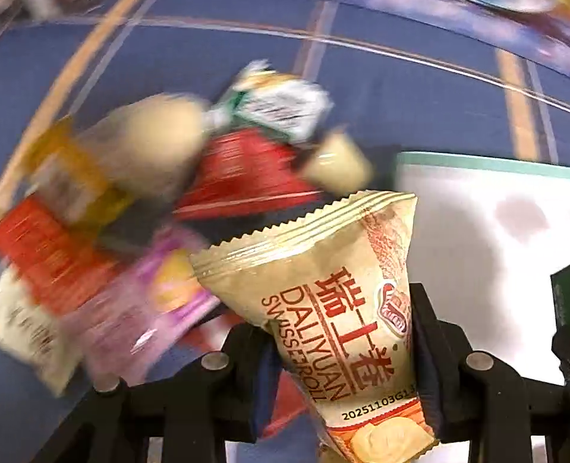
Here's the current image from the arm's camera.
- Find which of point (327,418) and point (203,157) lies farther from the camera.
- point (203,157)
- Length of the straight line joining point (496,343) and point (240,450) (inches)?
- 7.1 inches
- Point (304,433) — depth (inches)?
- 7.7 inches
- How far off is point (142,189) from whoever took this picture (inches)?
- 8.3 inches
- How far do you reckon point (327,418) is from point (203,157) (inches)?
- 6.6 inches
